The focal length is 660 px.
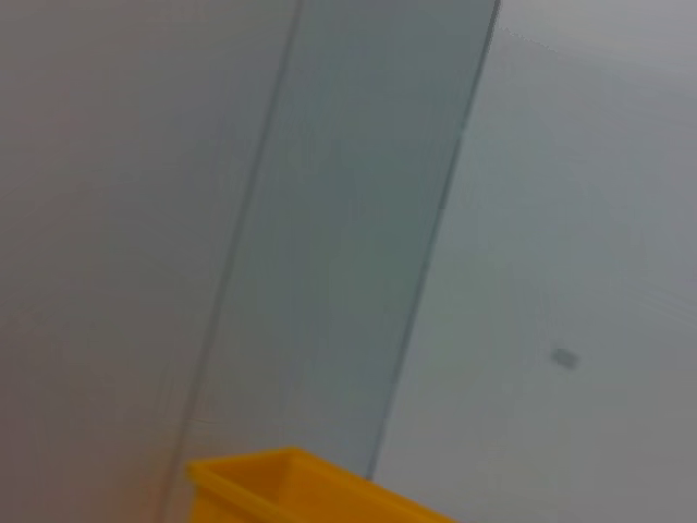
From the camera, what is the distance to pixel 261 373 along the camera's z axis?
62.5 centimetres

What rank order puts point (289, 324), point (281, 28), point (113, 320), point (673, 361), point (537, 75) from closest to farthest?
point (113, 320)
point (281, 28)
point (289, 324)
point (673, 361)
point (537, 75)

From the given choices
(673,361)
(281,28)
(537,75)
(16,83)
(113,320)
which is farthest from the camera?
(537,75)

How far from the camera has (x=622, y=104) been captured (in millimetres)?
876

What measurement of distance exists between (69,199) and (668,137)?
74.1cm

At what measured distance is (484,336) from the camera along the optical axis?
0.888m

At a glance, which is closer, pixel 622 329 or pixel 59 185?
pixel 59 185

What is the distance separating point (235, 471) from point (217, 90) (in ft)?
0.946

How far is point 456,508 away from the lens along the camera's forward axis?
2.847 ft

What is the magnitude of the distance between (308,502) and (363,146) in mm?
360

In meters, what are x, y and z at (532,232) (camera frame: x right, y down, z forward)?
(0.254, -0.043, 0.888)

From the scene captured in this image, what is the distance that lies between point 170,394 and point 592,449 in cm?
55.1

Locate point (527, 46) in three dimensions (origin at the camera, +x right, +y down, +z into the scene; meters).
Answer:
(0.259, -0.304, 0.929)

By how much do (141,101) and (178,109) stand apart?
34 mm

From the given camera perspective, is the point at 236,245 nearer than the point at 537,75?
Yes

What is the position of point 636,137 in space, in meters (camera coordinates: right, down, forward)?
(0.381, -0.164, 0.864)

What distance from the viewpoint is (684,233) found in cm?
82.9

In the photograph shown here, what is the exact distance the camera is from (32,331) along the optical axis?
0.408m

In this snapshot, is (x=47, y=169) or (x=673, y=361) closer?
(x=47, y=169)

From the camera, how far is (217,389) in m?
0.572

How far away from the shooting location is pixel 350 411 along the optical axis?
81.2 cm

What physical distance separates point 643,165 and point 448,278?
28.6cm

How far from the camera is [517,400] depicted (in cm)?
86.3
